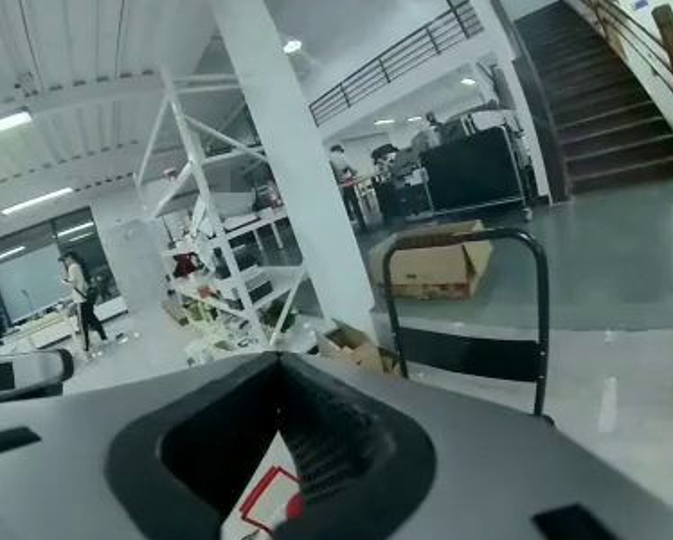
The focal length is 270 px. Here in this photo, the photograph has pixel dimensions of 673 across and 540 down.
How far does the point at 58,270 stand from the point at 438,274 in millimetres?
6225

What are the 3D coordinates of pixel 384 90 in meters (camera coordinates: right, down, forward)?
(1.353, -4.384, 5.955)

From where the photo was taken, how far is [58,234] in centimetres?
357.3

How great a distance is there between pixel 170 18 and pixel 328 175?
75.65 inches

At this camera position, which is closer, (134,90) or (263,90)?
(263,90)

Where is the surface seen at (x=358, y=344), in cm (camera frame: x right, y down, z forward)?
(12.5, 40.3, 149.7)

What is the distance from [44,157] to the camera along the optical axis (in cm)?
216.0

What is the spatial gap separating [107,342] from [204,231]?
3709mm

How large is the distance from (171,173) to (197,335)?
2067mm

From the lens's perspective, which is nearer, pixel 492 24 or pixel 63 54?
pixel 63 54

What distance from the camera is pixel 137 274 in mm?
4728

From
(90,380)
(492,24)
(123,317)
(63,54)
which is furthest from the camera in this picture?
(123,317)

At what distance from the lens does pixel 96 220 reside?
4.04 meters

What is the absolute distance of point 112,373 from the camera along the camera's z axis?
8.120 feet

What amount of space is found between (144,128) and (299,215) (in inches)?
134.72

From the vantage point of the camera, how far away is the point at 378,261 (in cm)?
173.5

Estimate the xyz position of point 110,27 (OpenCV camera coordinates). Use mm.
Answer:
(-1646, -1794, 1095)

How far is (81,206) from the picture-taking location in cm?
377.4

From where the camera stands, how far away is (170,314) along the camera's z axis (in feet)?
12.51

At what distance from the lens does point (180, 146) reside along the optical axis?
1823 mm

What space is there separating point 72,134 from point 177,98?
9.102ft

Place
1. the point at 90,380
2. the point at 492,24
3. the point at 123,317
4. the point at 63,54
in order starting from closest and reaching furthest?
the point at 63,54, the point at 492,24, the point at 90,380, the point at 123,317
